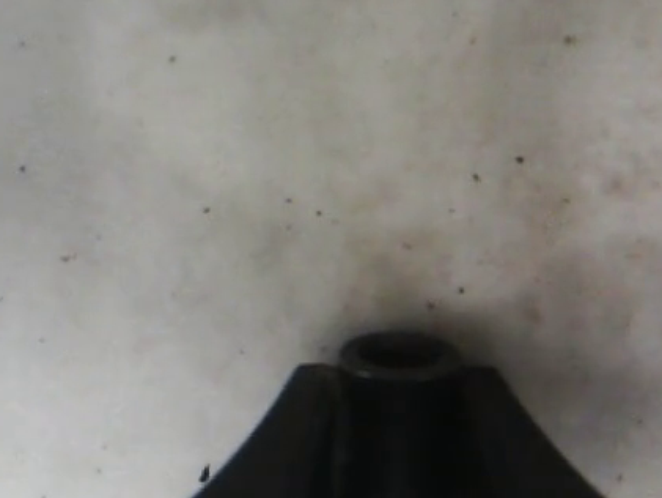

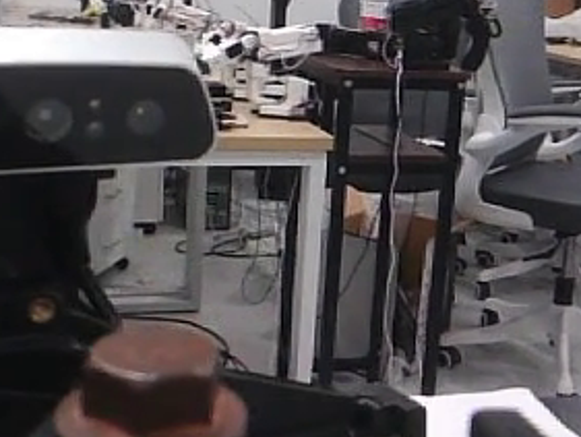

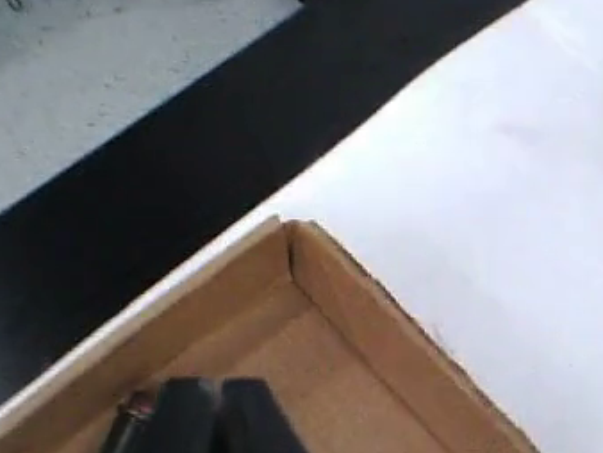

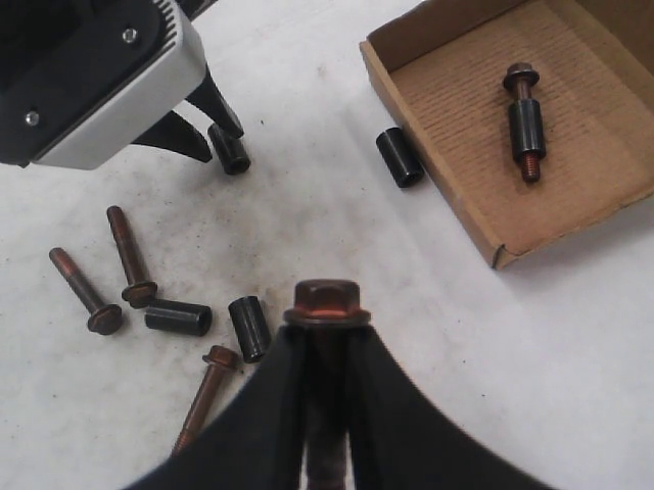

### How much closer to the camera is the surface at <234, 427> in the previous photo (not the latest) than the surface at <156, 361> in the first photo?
0.035m

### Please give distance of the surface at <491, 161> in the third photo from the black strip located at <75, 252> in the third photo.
0.182m

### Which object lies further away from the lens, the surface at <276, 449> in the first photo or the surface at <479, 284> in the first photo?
the surface at <479, 284> in the first photo

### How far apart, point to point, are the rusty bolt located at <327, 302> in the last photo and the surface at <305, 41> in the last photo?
0.294m

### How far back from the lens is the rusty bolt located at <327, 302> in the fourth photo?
0.111m

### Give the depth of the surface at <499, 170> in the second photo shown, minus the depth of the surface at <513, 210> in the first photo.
2.732m

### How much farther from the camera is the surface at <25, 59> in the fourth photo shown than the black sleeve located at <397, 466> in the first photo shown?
0.069m

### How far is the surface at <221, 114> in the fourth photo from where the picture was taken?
0.286m

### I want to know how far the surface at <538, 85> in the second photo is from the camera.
2.818m

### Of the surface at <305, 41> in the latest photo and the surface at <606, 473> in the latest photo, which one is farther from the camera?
the surface at <305, 41> in the latest photo

